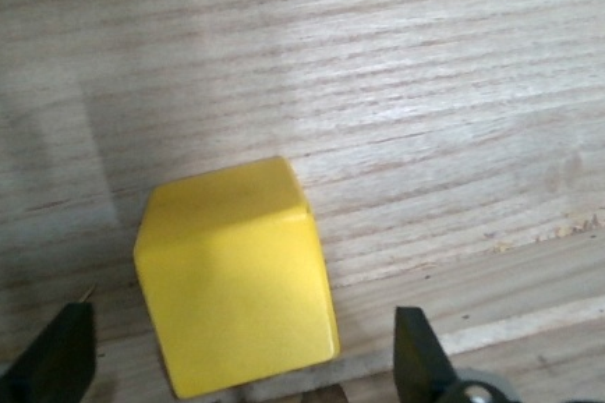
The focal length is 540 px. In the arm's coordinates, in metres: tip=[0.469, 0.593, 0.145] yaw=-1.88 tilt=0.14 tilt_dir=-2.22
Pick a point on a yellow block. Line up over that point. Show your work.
Yellow block: at (227, 253)
Going straight down, the gripper lands at: (249, 322)
Error right in the image ~ -0.006 m
Error up in the image ~ 0.029 m
Image right, in the arm's axes = (cos(yaw), sin(yaw)) = (cos(-1.88), sin(-1.88)) = (-0.304, -0.953)
Image up, in the arm's axes = (-sin(yaw), cos(yaw)) = (0.953, -0.304)
Move = error right * image right + error up * image up = -0.006 * (-0.304, -0.953) + 0.029 * (0.953, -0.304) = (0.029, -0.003) m
Goal = tip + move = (0.469, 0.593) + (0.029, -0.003) = (0.498, 0.590) m
Length of the move = sqrt(0.029**2 + (-0.003)**2) = 0.029 m
Lined up before the move (within 0.02 m)? 0.029 >= 0.02, so no
